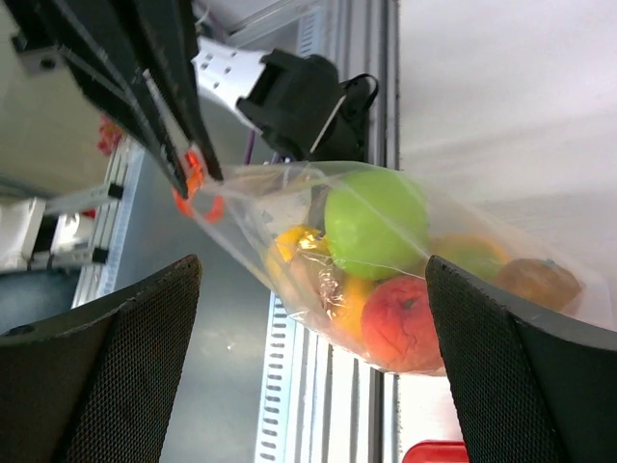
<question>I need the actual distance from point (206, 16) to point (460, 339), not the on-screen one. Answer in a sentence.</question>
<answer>Point (206, 16) and point (460, 339) sit about 702 mm from each other.</answer>
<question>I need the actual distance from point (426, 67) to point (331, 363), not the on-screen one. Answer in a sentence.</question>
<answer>Point (426, 67) and point (331, 363) sit about 349 mm from each other.</answer>
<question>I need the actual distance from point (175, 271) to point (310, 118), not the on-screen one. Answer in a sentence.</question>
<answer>Point (175, 271) and point (310, 118) sit about 241 mm from each other.</answer>
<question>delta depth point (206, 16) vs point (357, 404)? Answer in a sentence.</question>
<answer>From the viewpoint, point (206, 16) is farther than point (357, 404) by approximately 288 mm.</answer>
